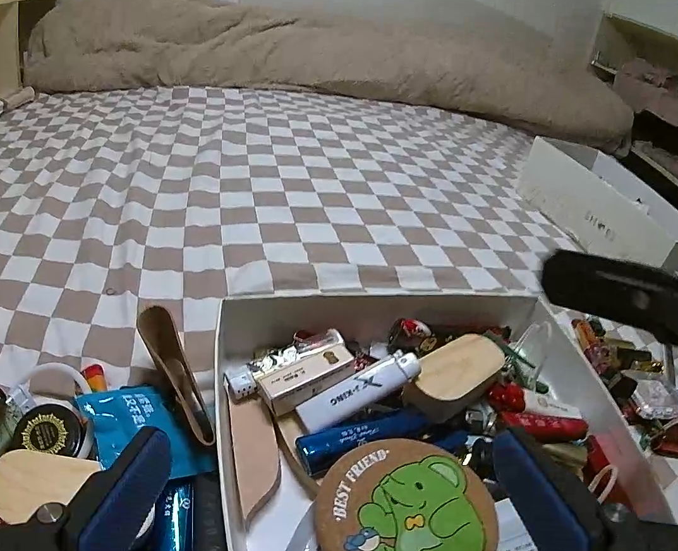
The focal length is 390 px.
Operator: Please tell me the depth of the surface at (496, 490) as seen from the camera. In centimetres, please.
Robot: Seen from the camera, the surface at (496, 490) lies at a depth of 18 centimeters.
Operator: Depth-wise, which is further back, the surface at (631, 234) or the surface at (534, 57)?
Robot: Between the surface at (631, 234) and the surface at (534, 57), the object deeper in the scene is the surface at (534, 57).
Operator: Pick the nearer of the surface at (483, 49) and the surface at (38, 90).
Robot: The surface at (483, 49) and the surface at (38, 90) differ in depth, and the closer of them is the surface at (38, 90).
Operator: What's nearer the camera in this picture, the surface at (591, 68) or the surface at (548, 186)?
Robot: Between the surface at (591, 68) and the surface at (548, 186), the one more in the foreground is the surface at (548, 186).
